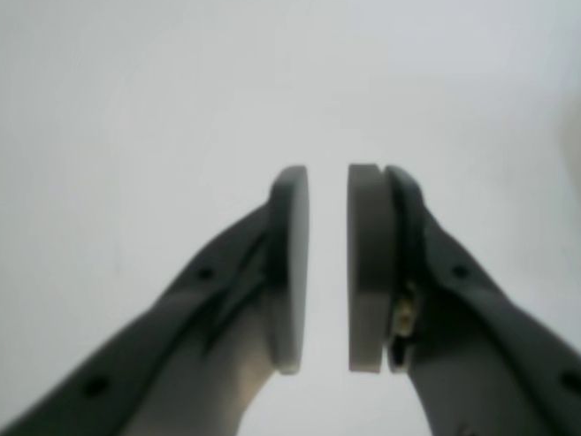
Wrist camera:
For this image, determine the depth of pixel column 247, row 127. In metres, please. 0.242
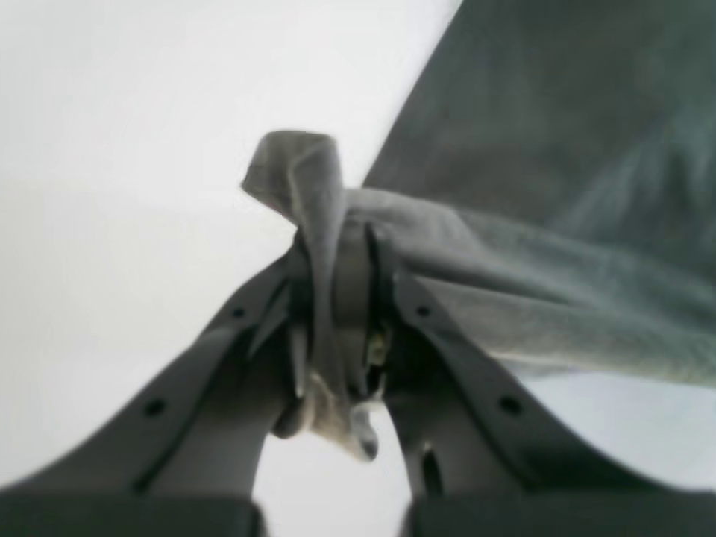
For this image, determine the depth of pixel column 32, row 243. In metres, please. 0.261
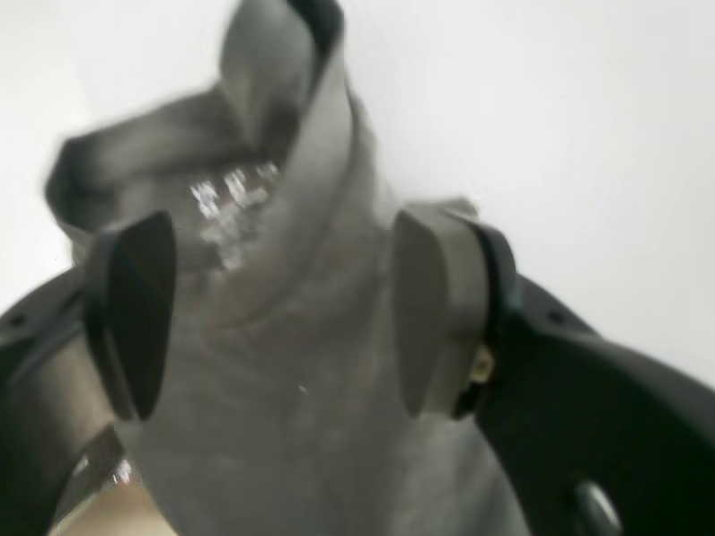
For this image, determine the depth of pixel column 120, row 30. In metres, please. 0.204
